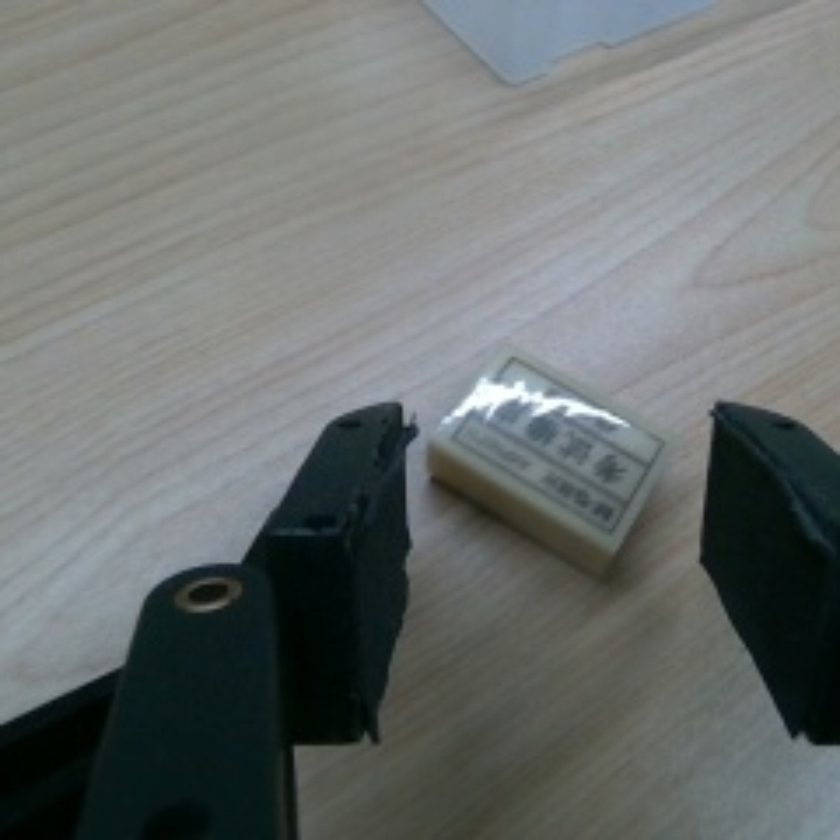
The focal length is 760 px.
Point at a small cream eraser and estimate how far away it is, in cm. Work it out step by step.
Pixel: (547, 460)
Endpoints: (458, 404), (638, 512)
Size in pixels = sqrt((638 - 458)**2 + (512 - 404)**2) = 210 px
Physical size ~ 3.2 cm
Depth = focal length * physical size / size in pixels = 760 * 3.2 / 210 = 11.6 cm
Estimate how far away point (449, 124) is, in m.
0.16
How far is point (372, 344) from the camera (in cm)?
13.7
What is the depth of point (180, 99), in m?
0.16
